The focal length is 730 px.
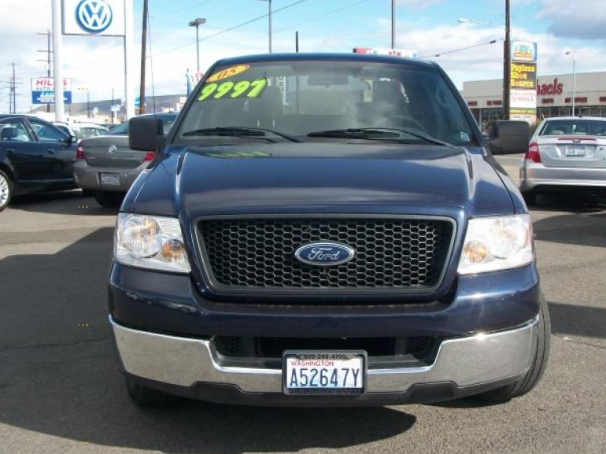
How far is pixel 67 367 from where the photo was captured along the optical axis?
14.5 ft

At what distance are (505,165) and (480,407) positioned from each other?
23.2 meters

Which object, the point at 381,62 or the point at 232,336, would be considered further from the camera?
the point at 381,62

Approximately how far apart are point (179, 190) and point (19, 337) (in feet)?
8.20

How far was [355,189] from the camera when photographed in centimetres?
309

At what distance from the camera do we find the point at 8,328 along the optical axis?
5305 mm

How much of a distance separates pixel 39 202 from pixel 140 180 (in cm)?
1122

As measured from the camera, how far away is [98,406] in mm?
3797

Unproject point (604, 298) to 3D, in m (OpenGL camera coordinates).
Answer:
(2.53, -0.60, -6.04)

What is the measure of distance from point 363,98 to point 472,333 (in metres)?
2.02

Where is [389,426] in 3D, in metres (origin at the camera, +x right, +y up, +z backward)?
(0.42, -0.97, -3.53)

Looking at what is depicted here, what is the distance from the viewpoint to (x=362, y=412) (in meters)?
3.70

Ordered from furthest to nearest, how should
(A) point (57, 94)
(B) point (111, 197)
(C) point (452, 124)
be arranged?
(A) point (57, 94) → (B) point (111, 197) → (C) point (452, 124)

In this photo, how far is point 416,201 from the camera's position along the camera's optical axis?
3.02m

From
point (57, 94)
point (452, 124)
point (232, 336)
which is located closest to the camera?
point (232, 336)

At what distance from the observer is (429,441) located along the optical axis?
3363 mm

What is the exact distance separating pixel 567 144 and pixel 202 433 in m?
9.68

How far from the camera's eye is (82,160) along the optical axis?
1207 cm

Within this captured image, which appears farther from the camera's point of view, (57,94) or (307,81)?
(57,94)

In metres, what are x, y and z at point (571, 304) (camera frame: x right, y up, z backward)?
(2.19, -0.63, -5.86)

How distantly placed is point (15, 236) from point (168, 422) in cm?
686

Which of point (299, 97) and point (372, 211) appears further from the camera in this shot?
point (299, 97)

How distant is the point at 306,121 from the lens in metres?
4.36
